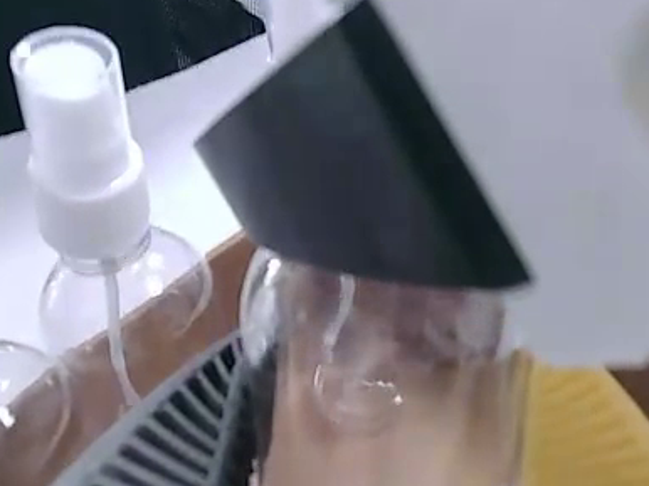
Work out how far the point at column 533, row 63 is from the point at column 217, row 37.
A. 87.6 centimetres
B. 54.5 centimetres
B
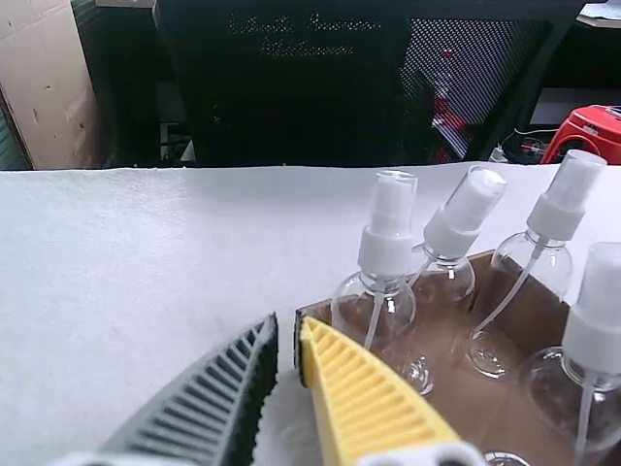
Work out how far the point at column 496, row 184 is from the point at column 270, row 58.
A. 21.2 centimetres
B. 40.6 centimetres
B
